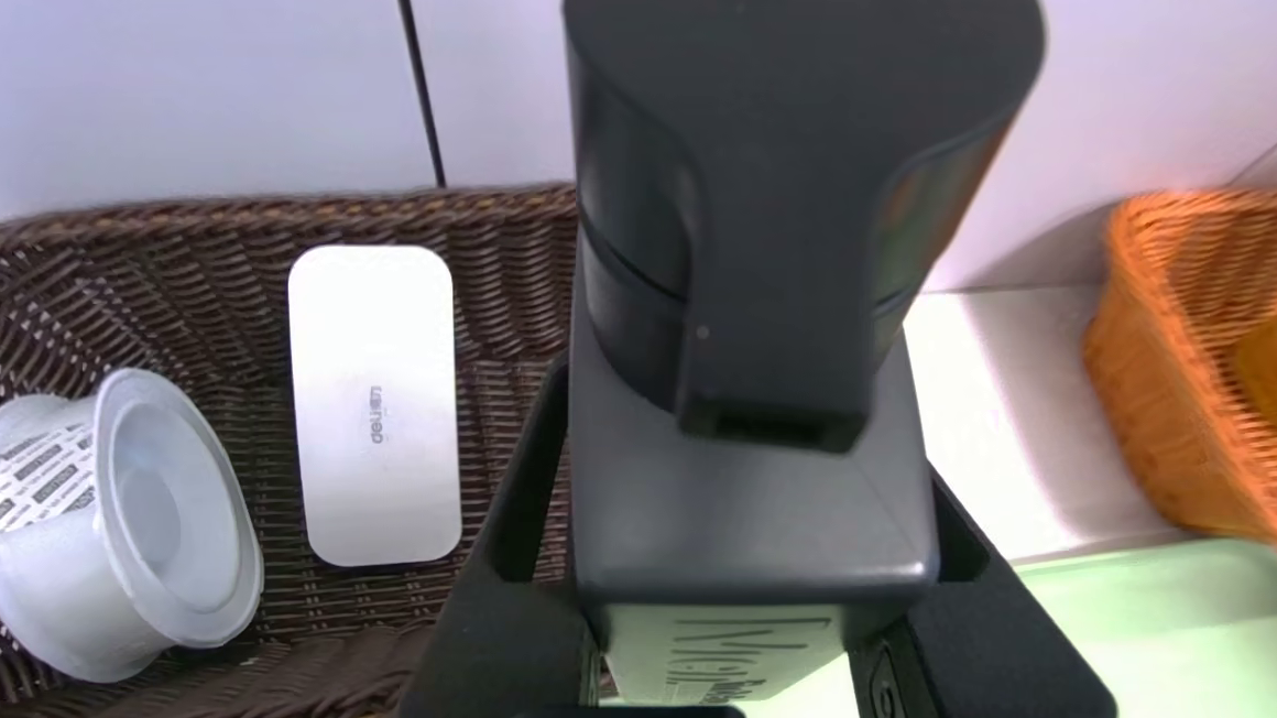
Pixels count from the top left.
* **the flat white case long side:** 0.131m
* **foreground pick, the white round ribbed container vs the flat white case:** The white round ribbed container
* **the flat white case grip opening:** 0.061m
